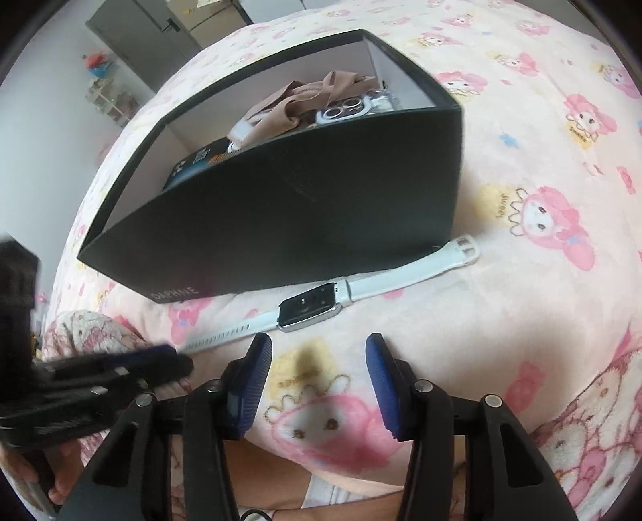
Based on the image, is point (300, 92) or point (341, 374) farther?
point (300, 92)

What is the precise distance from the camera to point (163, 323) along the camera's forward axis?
0.22 meters

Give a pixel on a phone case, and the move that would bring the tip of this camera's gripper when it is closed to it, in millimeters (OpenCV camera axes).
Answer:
(344, 110), offset (21, -175, 47)

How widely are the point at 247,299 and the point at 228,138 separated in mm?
196

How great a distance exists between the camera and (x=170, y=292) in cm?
20.2

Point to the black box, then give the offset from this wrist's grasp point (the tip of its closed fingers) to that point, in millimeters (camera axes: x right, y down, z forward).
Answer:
(301,200), offset (-9, -70, -17)

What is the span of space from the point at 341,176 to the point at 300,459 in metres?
0.15

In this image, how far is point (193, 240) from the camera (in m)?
0.14

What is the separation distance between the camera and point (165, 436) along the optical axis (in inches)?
2.41

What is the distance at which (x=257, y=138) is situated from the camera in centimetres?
20.9

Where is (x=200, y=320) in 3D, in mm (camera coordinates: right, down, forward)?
(-105, 42, 200)

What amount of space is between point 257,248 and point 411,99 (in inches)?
5.54

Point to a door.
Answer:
[160,24]

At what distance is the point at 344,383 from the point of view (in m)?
0.12

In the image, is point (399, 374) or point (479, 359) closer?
point (399, 374)

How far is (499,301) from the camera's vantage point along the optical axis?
0.369 feet

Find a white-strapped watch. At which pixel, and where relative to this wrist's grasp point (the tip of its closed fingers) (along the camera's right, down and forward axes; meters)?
[309, 306], offset (-0.007, -0.016, 0.017)

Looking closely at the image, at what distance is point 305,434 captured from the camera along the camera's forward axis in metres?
0.12

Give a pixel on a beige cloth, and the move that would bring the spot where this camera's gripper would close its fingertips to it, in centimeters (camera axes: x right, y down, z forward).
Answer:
[304,95], offset (-1.4, -19.7, 5.4)

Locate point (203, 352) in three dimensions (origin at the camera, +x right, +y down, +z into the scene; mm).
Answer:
(-95, 66, 181)

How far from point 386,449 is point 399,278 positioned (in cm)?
9.6

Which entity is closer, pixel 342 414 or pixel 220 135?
pixel 342 414
